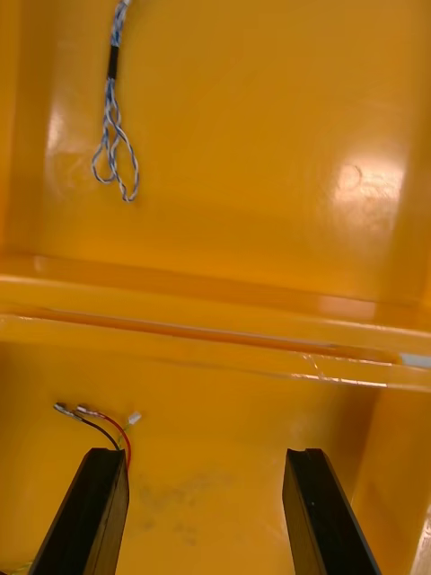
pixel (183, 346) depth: 19.1cm
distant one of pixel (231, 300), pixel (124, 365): pixel (124, 365)
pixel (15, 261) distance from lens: 21.2cm
